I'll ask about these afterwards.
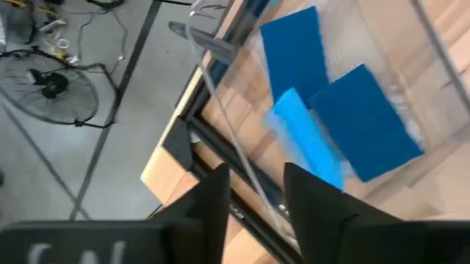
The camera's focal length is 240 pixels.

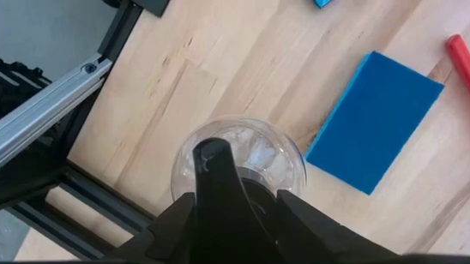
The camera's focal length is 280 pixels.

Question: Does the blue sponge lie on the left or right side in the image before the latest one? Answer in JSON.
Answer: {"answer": "right"}

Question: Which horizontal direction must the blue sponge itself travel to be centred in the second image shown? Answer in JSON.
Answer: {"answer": "left"}

